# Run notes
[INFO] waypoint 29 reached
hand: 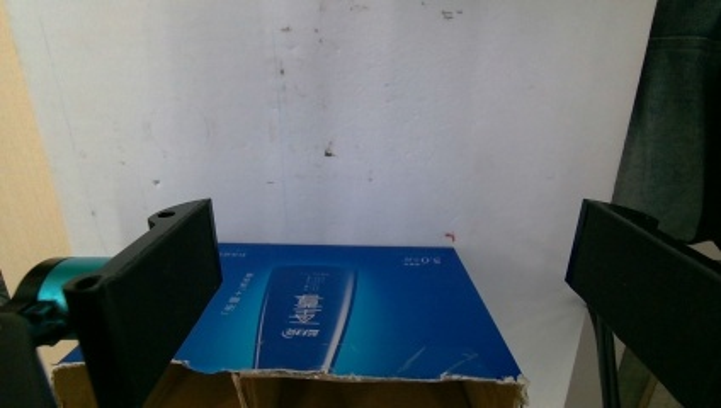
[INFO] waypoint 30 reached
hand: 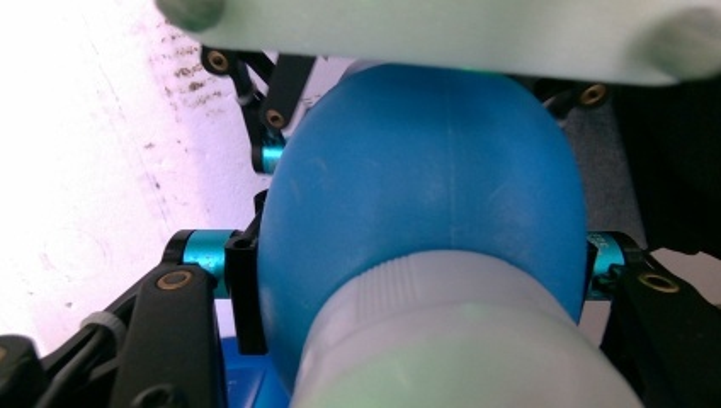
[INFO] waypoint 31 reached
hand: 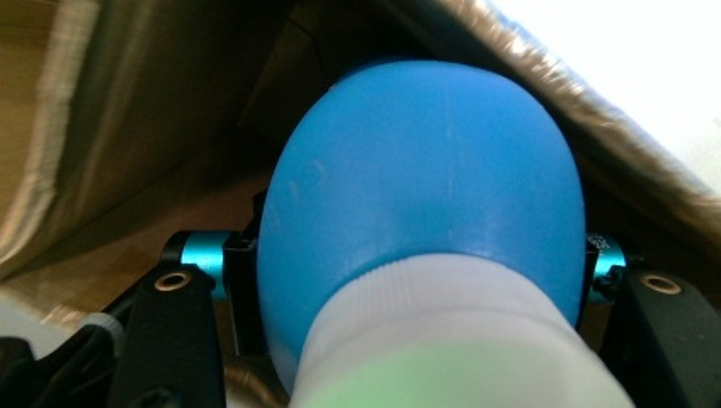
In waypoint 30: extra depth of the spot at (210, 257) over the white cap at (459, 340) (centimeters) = 4.9
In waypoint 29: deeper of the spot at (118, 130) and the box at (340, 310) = spot at (118, 130)
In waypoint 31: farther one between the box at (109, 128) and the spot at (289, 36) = spot at (289, 36)
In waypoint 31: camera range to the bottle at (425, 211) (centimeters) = 7.1
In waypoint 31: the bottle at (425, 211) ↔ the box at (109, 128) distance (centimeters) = 7.3
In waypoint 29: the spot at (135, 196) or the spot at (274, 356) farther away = spot at (135, 196)
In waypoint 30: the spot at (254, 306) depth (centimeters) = 9.7
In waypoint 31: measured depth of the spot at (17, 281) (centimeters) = 7.9
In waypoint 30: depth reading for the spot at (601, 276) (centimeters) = 9.5
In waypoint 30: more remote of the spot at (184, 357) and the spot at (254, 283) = spot at (254, 283)
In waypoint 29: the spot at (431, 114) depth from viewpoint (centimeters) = 31.0
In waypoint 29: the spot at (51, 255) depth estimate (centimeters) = 36.1
